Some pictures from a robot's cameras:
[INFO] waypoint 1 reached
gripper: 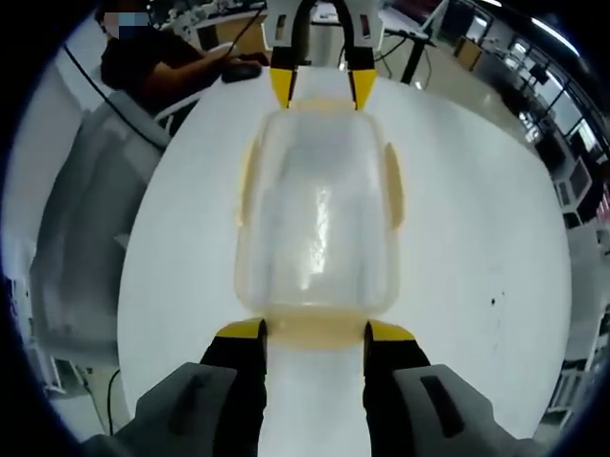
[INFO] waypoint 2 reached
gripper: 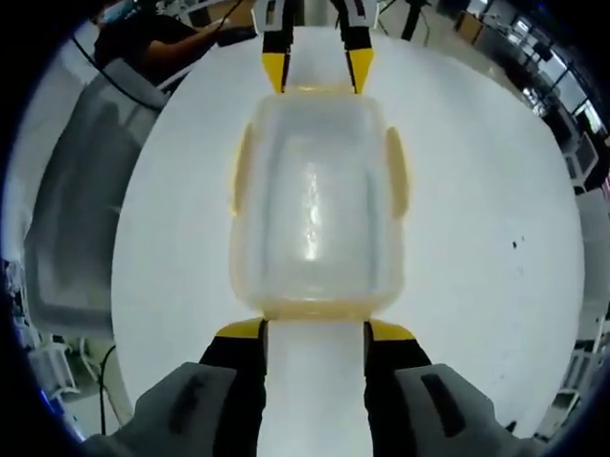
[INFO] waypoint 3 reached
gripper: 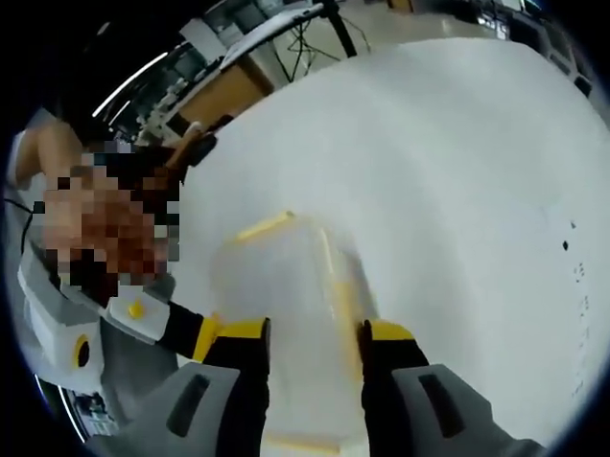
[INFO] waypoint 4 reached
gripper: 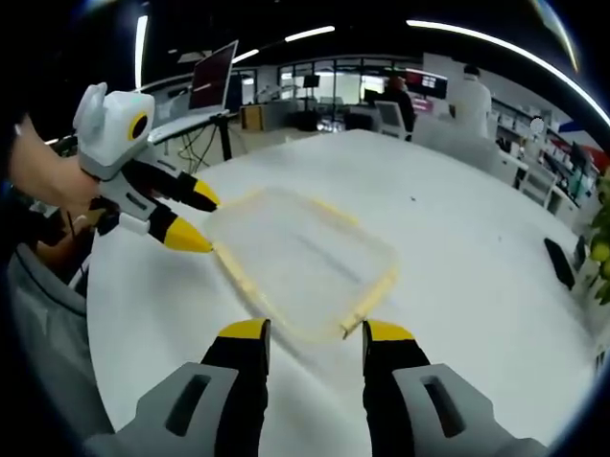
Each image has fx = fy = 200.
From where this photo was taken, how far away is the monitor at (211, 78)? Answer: It's roughly 493 mm from the lens.
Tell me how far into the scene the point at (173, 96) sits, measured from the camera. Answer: I'd say 3327 mm.
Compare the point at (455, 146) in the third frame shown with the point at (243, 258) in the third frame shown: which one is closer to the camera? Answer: The point at (455, 146) in the third frame shown sits closer.
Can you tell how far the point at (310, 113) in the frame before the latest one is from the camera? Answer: Its depth is about 299 mm.
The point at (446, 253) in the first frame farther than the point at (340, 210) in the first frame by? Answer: 37 mm farther.
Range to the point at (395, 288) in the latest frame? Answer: That's 203 mm.
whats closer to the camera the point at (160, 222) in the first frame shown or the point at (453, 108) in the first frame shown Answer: The point at (160, 222) in the first frame shown.
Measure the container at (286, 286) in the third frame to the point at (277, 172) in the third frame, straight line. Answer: 157 mm or so.
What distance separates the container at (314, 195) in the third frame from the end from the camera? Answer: Around 199 mm.
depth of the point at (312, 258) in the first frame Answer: Around 181 mm.
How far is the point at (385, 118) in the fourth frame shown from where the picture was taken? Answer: Roughly 2131 mm from the viewpoint.
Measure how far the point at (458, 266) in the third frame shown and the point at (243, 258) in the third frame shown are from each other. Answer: Estimated: 243 mm.
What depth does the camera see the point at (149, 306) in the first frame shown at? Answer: It's 202 mm away.
